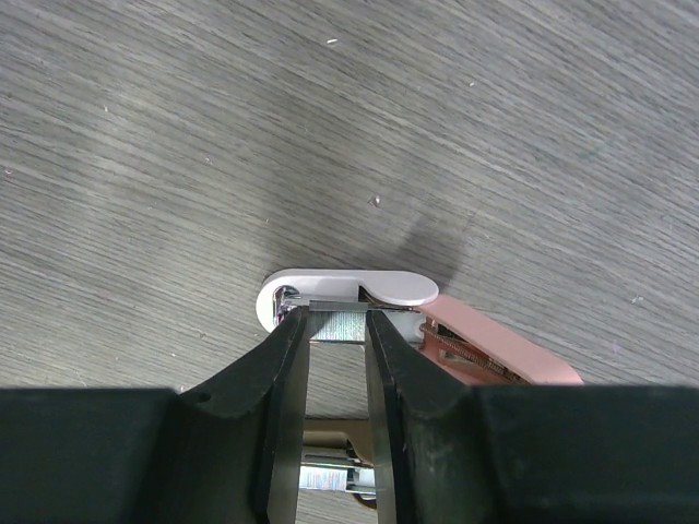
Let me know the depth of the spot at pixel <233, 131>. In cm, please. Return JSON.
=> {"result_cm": 14.5}
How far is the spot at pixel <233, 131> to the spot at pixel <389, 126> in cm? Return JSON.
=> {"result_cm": 5.3}
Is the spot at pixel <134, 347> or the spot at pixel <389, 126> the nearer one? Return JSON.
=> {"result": "spot at pixel <389, 126>"}
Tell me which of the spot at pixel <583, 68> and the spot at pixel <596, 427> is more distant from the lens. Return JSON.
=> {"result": "spot at pixel <583, 68>"}
